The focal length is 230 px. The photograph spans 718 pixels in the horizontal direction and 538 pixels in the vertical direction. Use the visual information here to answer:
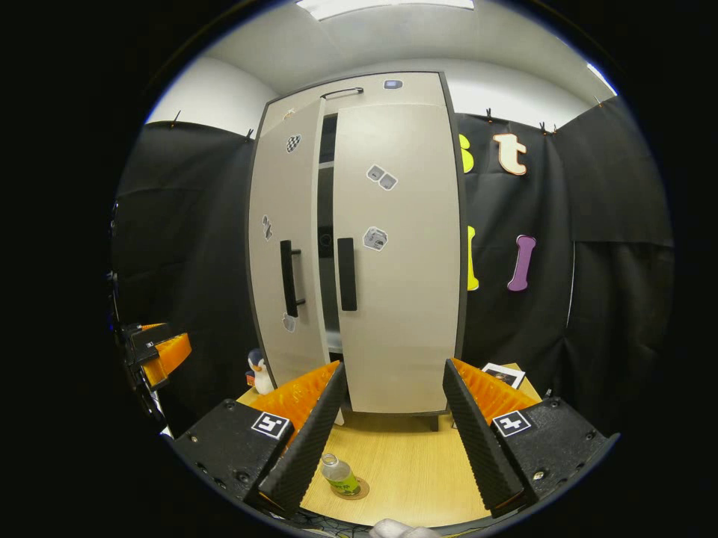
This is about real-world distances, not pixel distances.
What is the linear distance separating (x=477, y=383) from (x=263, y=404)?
11.6cm

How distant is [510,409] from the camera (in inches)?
2.52

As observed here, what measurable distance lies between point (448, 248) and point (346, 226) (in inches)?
7.72

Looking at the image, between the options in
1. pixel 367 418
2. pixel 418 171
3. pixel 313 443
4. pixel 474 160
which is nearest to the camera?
pixel 313 443

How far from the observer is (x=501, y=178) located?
33.79 inches

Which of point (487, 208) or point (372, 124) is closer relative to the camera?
point (372, 124)

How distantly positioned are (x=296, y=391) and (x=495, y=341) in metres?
1.149

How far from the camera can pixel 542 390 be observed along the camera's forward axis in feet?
2.660

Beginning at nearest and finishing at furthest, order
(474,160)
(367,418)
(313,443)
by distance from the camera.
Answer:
(313,443), (367,418), (474,160)

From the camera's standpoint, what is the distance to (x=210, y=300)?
0.804 meters

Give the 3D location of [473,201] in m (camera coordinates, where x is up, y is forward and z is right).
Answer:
(0.370, 0.903, 0.514)

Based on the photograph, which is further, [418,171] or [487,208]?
[487,208]

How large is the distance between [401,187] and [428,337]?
338 mm

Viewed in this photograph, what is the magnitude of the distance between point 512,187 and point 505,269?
1.594ft

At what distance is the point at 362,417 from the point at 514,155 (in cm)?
150.5

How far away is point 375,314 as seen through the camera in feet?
1.403

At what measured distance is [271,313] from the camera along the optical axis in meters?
0.458

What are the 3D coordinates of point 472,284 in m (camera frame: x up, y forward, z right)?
(-0.073, 0.940, 0.513)

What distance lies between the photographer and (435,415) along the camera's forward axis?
434 mm

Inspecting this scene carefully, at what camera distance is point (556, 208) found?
789 mm

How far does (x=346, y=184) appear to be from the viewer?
1.346ft

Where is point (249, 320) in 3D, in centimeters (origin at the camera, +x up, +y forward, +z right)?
(-24.9, 90.1, -50.2)

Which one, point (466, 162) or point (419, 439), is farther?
point (466, 162)
